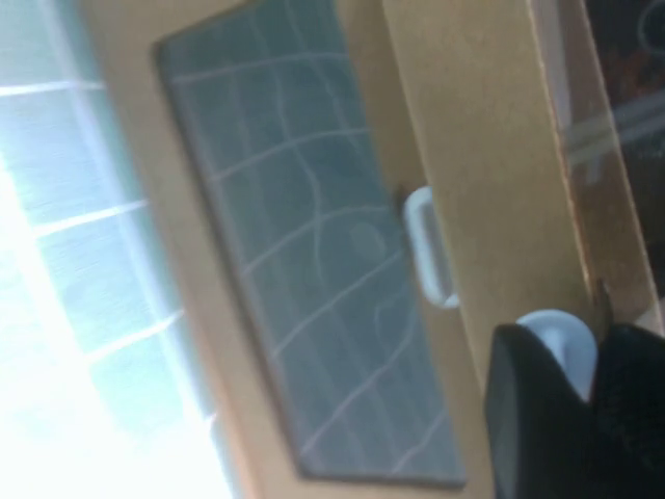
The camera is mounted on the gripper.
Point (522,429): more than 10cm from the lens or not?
nope
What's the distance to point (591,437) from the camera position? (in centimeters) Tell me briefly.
About 7.5cm.
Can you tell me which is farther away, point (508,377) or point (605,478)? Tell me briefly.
Point (508,377) is further away.
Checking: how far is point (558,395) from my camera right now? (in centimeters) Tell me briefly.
The depth is 8.6cm.
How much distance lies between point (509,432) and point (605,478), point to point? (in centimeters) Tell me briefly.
Approximately 1.7cm.
